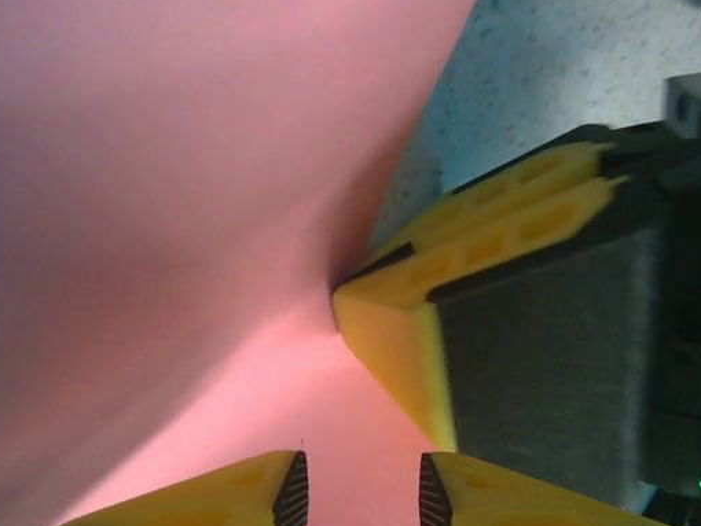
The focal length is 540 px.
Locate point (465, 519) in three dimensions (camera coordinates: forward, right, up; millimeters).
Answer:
(64, 14, -32)

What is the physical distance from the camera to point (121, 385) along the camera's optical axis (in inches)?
3.79

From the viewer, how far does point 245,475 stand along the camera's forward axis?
7.7 cm

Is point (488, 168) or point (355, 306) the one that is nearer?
point (355, 306)

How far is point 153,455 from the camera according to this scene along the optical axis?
103 millimetres

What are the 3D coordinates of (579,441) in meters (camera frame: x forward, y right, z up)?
(0.095, 0.042, -0.033)

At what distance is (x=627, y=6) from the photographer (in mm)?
196

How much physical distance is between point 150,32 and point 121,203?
2.8 cm

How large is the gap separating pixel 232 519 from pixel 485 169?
12.1 centimetres

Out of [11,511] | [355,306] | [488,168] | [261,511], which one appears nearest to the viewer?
[261,511]

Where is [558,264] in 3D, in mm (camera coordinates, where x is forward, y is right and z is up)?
(81, 32, 0)

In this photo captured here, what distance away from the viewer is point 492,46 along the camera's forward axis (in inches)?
5.85

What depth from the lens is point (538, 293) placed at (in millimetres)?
84

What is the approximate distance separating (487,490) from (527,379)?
26 mm

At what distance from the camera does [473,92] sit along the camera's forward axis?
0.15 metres

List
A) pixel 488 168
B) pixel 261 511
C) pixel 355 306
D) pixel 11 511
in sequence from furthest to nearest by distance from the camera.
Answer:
pixel 488 168 > pixel 355 306 > pixel 11 511 > pixel 261 511

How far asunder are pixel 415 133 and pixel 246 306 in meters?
0.06

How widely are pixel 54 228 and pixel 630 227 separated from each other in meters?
0.09

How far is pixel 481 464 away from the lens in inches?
3.15

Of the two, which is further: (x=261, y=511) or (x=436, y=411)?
(x=436, y=411)

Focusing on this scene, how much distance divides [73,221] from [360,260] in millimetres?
65

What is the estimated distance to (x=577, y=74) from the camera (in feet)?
0.59
